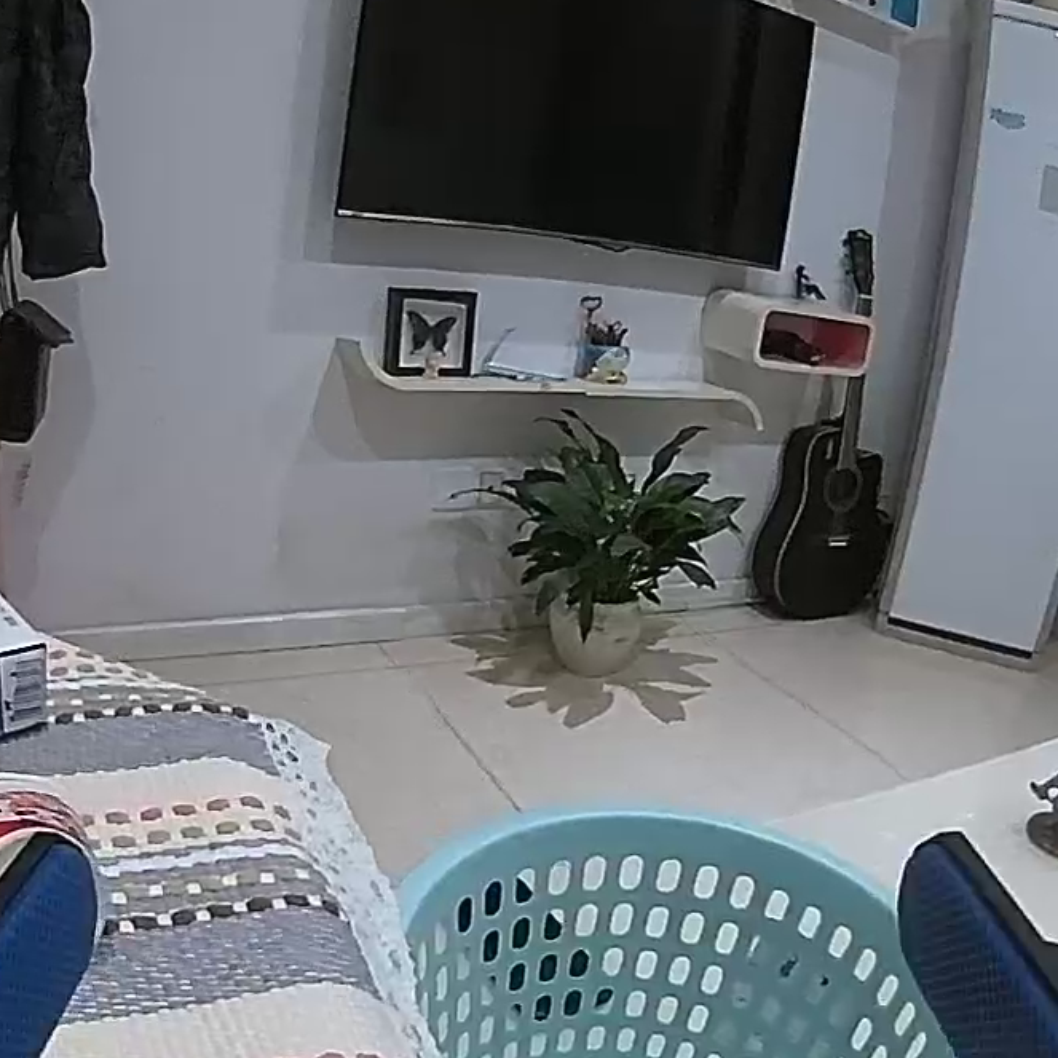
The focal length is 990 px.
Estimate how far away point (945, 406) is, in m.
2.338
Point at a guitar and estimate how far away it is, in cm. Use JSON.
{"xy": [817, 554], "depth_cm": 254.5}
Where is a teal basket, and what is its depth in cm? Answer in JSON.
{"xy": [685, 1015], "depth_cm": 52.3}
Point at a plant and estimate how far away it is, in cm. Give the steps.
Position in the image: (605, 540)
Edges: (518, 558), (695, 470)
Apparent span = sqrt((695 - 518)^2 + (558 - 470)^2) = 198 px
Real span ≈ 41.5 cm
Distance = focal length * real span / apparent span = 990 * 41.5 / 198 = 207.5 cm
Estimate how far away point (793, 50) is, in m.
2.023
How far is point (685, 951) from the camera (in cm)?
51.4
